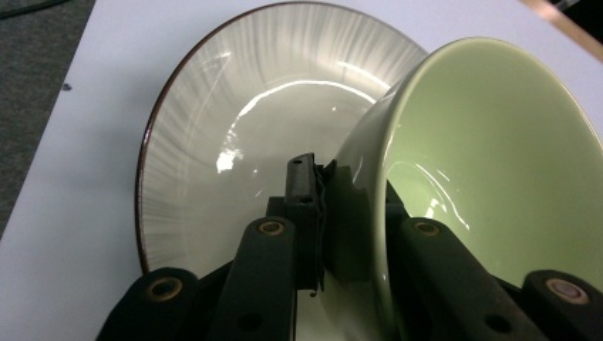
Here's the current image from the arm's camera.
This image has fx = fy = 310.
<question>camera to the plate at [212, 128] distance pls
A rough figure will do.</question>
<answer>Approx. 12 cm.</answer>
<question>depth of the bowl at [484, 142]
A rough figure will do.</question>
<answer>Approx. 16 cm.</answer>
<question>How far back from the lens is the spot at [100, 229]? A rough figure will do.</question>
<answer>Approx. 10 cm.</answer>
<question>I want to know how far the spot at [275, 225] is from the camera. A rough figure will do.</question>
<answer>Approx. 8 cm.</answer>
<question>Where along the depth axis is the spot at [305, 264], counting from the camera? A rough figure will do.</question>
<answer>Approx. 8 cm.</answer>
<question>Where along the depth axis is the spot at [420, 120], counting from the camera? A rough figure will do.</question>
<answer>Approx. 15 cm.</answer>
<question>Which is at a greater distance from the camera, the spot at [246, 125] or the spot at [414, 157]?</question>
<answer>The spot at [414, 157].</answer>
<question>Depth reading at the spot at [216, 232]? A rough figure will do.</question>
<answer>Approx. 12 cm.</answer>
